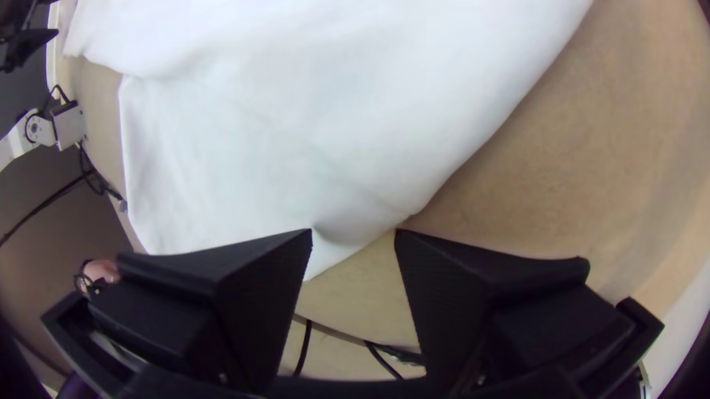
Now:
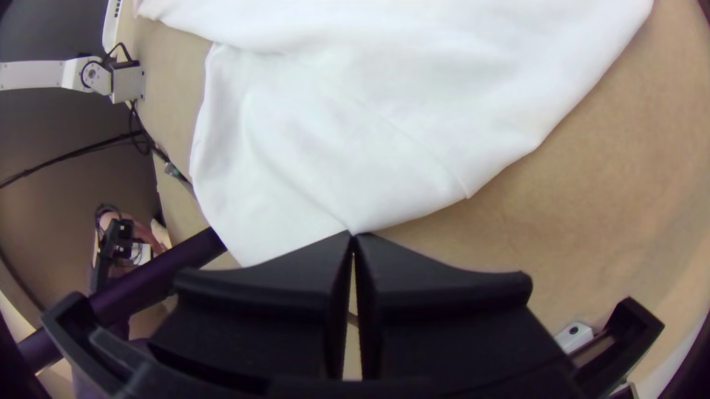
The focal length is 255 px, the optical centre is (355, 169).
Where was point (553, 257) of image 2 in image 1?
[533, 250]
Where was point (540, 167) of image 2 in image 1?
[504, 156]
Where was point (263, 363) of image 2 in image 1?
on the gripper
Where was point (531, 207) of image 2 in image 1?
[498, 203]
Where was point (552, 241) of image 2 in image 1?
[529, 234]
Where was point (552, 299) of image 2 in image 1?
hidden
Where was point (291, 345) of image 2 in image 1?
on the gripper
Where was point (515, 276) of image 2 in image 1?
on the gripper
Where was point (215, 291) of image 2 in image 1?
on the gripper
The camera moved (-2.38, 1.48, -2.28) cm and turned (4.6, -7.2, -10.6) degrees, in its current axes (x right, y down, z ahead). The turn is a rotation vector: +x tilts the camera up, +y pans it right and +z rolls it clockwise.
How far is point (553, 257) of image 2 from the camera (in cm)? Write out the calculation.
In image 1: (533, 250)
Lens distortion: too large to triangulate
Depth by eye: about 11.1 cm
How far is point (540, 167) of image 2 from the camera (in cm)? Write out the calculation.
In image 1: (504, 156)
Lens distortion: too large to triangulate
Depth by eye: about 10.5 cm
